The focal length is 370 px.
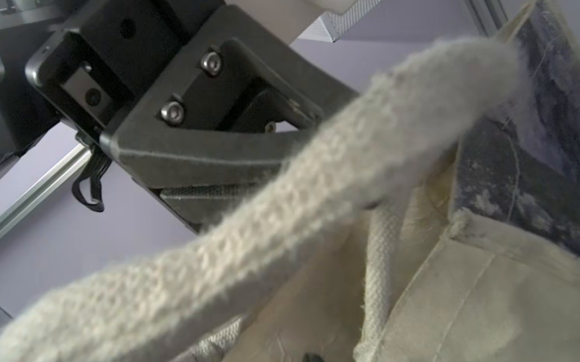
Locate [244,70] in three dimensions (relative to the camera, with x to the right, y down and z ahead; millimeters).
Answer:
(-16, -37, 126)

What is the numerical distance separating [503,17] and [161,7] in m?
0.715

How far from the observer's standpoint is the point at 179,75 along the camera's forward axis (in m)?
0.118

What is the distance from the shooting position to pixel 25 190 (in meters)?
0.564

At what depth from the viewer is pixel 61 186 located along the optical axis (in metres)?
0.576

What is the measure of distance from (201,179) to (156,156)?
1.5 centimetres

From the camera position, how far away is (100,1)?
109mm

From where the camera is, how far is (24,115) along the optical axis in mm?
181

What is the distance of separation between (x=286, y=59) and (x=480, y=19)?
69.7 cm

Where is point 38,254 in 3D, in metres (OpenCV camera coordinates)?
(-0.462, 0.128, 0.609)

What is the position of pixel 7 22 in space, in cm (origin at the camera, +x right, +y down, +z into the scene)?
(-14.1, -7.5, 15.9)

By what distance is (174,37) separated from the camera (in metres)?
0.126

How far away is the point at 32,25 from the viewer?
15.8cm

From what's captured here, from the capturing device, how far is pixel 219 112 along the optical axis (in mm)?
125

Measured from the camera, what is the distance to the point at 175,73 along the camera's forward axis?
4.68 inches

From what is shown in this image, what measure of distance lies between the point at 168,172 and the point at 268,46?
50mm
